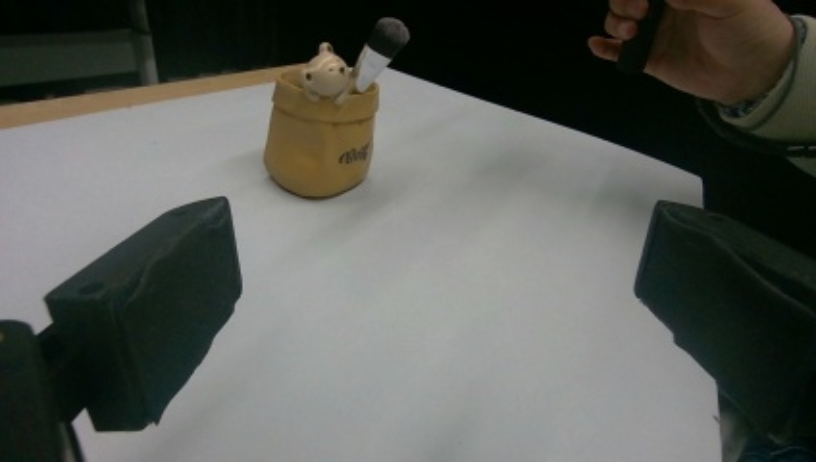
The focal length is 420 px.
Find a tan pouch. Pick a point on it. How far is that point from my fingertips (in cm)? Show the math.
Where the fingertips would meet: at (445, 238), depth: about 11.2 cm
Tan pouch: at (318, 151), depth: about 29.5 cm
Forward = object depth - fingertip depth = 29.5 - 11.2 = 18.3 cm
Right of the fingertips: about -7.3 cm
Down from the fingertips: about -5.9 cm
Distance = sqrt(forward^2 + right^2 + down^2) = sqrt(18.3^2 + (-7.3)^2 + (-5.9)^2) = 20.6 cm
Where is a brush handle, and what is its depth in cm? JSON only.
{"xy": [636, 49], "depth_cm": 34.4}
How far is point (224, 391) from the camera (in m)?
0.178
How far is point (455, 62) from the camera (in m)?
0.836
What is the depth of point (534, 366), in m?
0.221
